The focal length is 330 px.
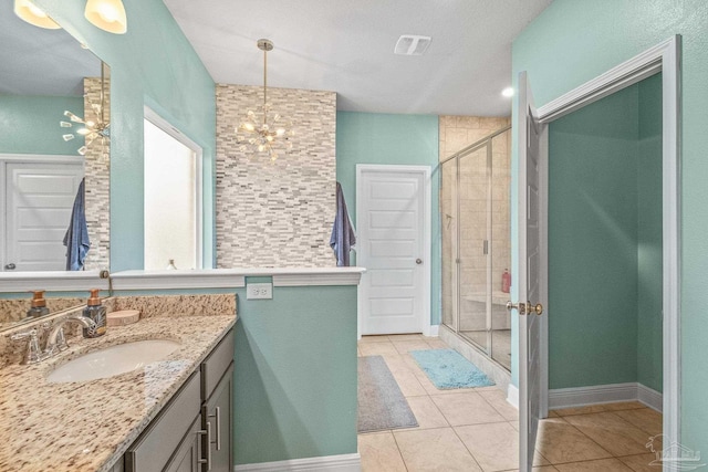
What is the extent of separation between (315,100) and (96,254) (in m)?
2.67

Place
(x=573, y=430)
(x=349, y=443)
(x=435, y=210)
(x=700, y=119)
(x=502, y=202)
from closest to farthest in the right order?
(x=700, y=119) → (x=349, y=443) → (x=573, y=430) → (x=502, y=202) → (x=435, y=210)

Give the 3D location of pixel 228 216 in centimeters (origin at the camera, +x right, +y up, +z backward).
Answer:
(-131, 21, -341)

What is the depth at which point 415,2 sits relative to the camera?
2.15 m

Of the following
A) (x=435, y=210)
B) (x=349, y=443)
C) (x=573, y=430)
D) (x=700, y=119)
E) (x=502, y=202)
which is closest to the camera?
(x=700, y=119)

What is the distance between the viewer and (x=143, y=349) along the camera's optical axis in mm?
1322

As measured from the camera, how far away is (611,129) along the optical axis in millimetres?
2457

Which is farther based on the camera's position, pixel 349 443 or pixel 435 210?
pixel 435 210

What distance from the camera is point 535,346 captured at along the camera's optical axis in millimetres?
2051

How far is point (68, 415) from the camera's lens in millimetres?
741

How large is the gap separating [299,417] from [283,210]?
222 centimetres

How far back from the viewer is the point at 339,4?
2.17 m

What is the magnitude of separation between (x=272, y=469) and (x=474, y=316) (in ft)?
8.23

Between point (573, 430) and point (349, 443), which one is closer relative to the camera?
point (349, 443)

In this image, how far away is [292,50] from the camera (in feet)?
8.90

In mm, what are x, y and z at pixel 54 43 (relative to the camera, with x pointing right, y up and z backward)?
(-1168, 752, -1277)

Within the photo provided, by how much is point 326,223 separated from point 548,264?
6.88 feet

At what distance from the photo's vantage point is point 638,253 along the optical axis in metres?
2.48

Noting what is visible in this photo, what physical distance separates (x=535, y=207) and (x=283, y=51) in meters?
2.30

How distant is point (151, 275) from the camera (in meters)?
1.56

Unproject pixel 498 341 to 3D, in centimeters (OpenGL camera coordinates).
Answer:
(132, -96, -299)

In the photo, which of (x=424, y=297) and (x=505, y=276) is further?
(x=424, y=297)

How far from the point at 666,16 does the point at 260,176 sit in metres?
3.14
